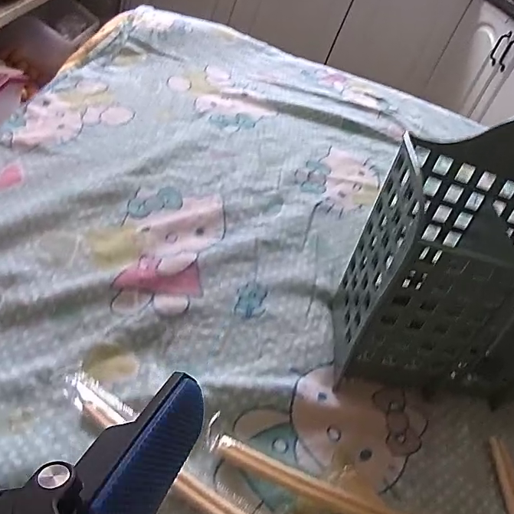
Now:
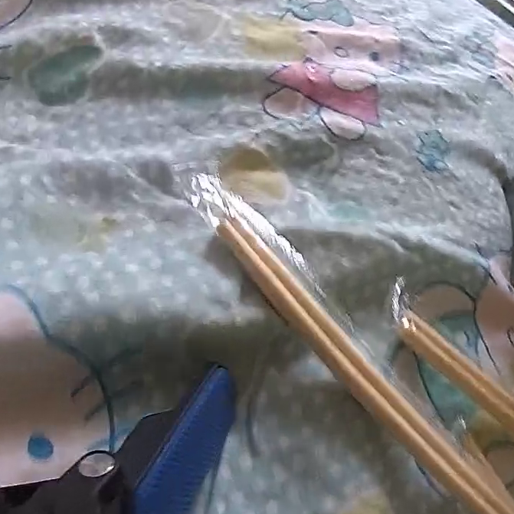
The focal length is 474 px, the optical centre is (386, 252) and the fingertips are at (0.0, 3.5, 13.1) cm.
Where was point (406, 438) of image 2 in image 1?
out of view
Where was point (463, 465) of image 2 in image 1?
out of view
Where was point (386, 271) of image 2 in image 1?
[202, 412]
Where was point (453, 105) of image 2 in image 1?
[274, 249]
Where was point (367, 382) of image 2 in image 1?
[194, 492]
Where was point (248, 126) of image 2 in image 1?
[101, 327]
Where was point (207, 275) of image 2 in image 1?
[81, 439]
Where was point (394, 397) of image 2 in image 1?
[217, 500]
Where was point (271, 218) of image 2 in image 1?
[122, 392]
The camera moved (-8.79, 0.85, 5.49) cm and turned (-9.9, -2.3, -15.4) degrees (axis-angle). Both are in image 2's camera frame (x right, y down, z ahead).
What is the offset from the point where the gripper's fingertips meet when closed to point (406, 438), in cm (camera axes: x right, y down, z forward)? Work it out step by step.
Match in image 1: out of view, so can't triangulate
Estimated depth ≈ 12.5 cm
Right of the camera ≈ 0.6 cm
Down from the camera ≈ 5.2 cm
Offset = (right, down, depth) − fingertips = (0.6, 5.2, 12.5) − (0.0, 3.5, 13.1) = (0.6, 1.7, -0.6) cm
Between the fingers? maybe
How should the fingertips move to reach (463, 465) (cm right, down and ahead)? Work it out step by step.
Match in image 1: out of view, so can't triangulate
Estimated depth ≈ 13.1 cm
Right of the camera ≈ 2.3 cm
Down from the camera ≈ 6.4 cm
Offset = (right, down, depth) − fingertips = (2.3, 6.4, 13.1) − (0.0, 3.5, 13.1) = (2.3, 2.9, 0.0) cm
Between the fingers? no
